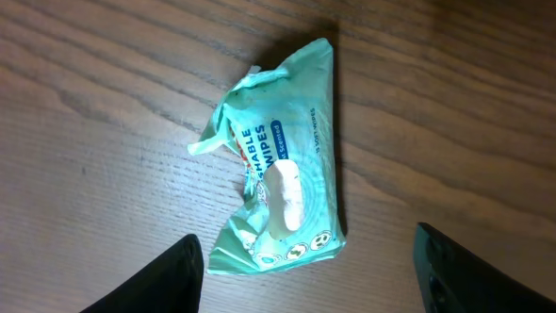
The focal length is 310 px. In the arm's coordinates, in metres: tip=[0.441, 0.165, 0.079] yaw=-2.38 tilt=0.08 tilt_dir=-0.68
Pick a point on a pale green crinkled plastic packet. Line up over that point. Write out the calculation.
Pale green crinkled plastic packet: at (270, 121)
Where the gripper would land: (300, 181)
Gap right in the picture ≈ -0.013 m
Gap up in the picture ≈ 0.029 m
Picture right, in the arm's axes = (cos(yaw), sin(yaw)) = (cos(-2.38), sin(-2.38)) = (-0.724, -0.690)
Picture up, in the arm's axes = (-sin(yaw), cos(yaw)) = (0.690, -0.724)
Move = gap right * picture right + gap up * picture up = -0.013 * (-0.724, -0.690) + 0.029 * (0.690, -0.724) = (0.029, -0.012) m
New position = tip + move = (0.441, 0.165) + (0.029, -0.012) = (0.470, 0.153) m
Distance to move = sqrt(0.029^2 + (-0.012)^2) = 0.031 m
Lined up before the move (within 0.02 m)? 0.031 >= 0.02, so no
